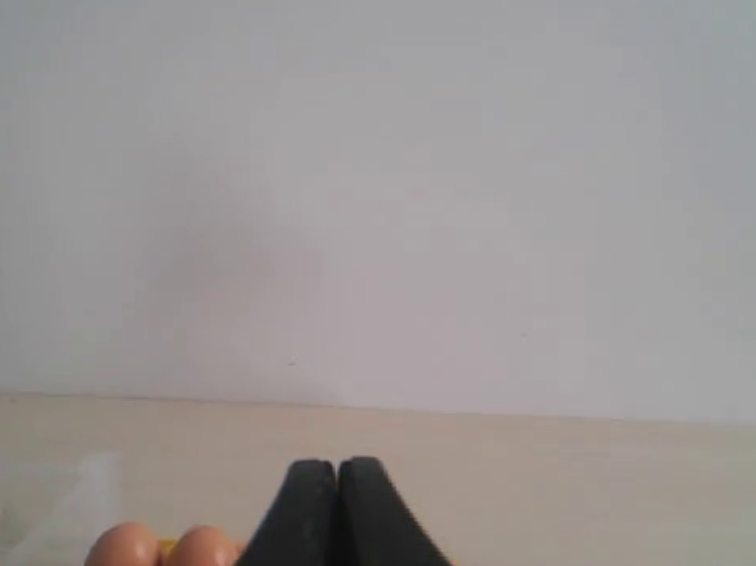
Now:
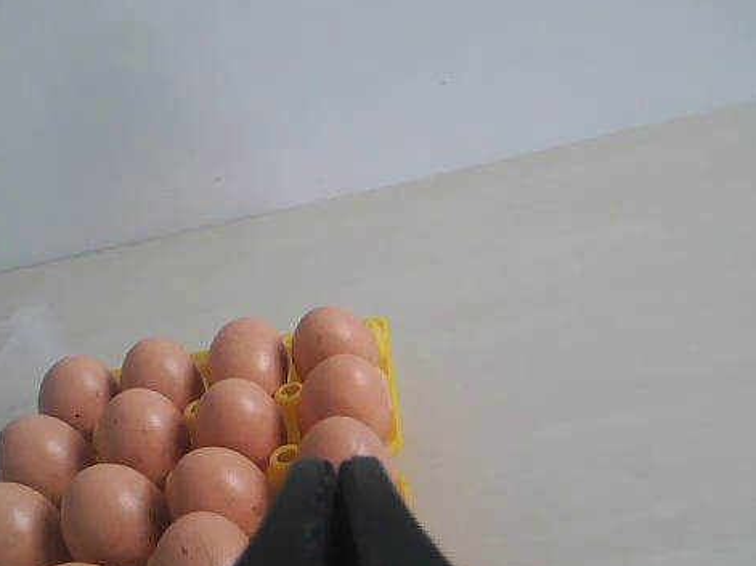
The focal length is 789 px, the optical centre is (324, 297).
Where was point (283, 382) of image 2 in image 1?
out of view
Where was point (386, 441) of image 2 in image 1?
out of view
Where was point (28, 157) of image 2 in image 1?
[129, 304]
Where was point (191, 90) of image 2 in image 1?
[292, 285]
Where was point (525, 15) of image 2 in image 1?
[610, 300]
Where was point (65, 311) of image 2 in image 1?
[118, 456]
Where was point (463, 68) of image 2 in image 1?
[542, 329]
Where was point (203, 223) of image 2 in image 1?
[265, 402]
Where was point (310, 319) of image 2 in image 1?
hidden
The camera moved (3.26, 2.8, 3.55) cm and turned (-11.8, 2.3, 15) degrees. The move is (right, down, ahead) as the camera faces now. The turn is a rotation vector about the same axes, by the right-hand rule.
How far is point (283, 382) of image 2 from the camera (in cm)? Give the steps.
Match in image 1: out of view, so can't triangulate
Depth by eye ≈ 39.9 cm
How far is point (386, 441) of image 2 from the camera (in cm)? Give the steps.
Match in image 1: out of view, so can't triangulate
Depth by eye ≈ 35.4 cm
